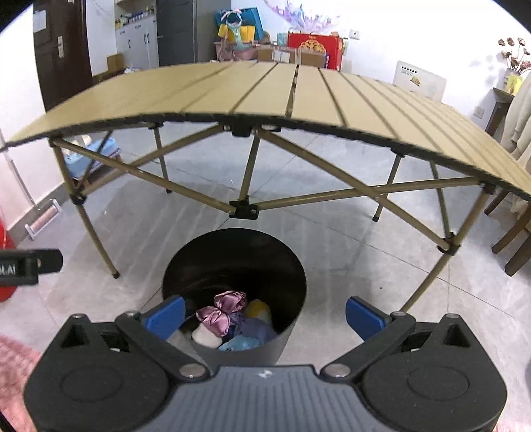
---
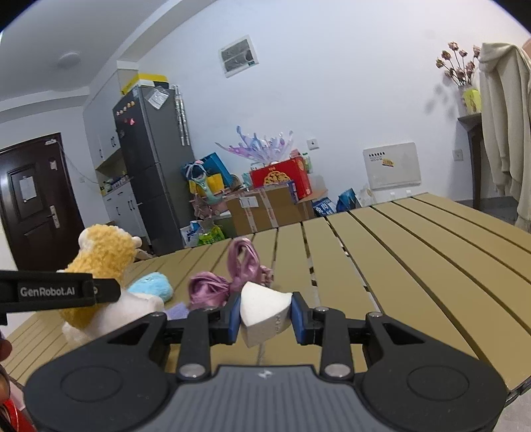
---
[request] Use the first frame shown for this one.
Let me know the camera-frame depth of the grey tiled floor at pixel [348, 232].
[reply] Roughly 83.7 centimeters.
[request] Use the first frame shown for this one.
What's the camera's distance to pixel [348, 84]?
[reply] Roughly 43.9 centimeters.
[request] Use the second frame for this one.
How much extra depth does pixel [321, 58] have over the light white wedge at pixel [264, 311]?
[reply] Roughly 145.2 centimeters.
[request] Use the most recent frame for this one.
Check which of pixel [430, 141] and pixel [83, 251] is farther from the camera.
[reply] Pixel [430, 141].
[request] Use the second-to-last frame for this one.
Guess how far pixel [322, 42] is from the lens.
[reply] Roughly 128.8 centimeters.
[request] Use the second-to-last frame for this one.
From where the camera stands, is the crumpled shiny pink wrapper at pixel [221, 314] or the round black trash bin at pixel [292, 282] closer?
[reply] The round black trash bin.
